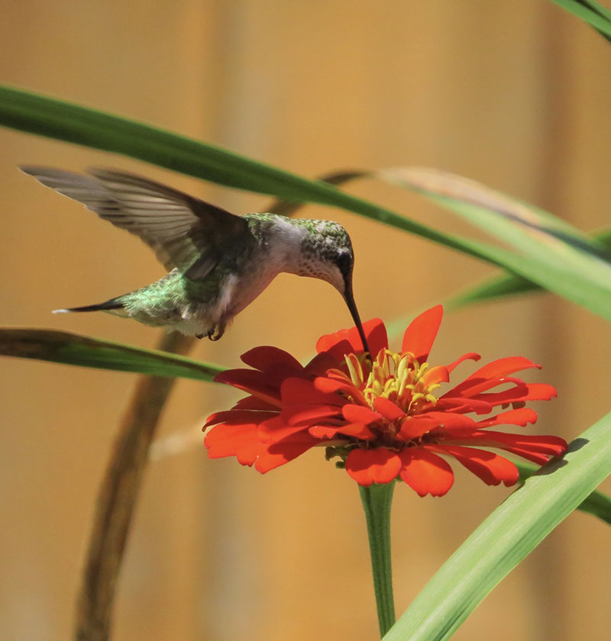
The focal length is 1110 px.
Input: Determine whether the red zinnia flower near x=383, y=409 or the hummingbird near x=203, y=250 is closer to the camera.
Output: The red zinnia flower.
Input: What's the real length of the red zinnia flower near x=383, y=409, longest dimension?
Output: 7.1 cm.
